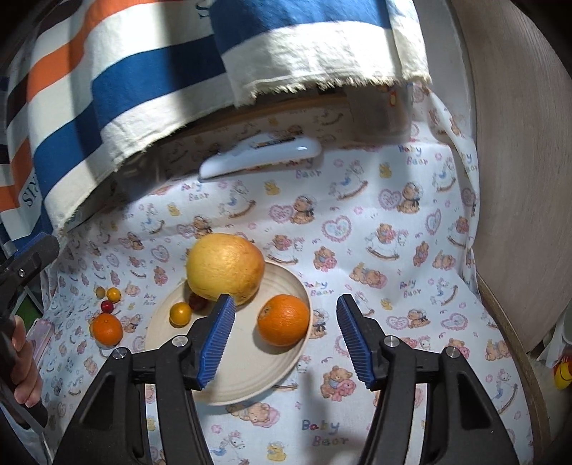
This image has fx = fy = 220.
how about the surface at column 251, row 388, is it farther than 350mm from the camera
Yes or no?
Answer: no
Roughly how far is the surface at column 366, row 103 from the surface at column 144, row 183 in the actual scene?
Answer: 318mm
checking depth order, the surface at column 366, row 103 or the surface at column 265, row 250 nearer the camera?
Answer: the surface at column 366, row 103
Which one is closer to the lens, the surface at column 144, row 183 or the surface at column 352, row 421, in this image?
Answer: the surface at column 352, row 421
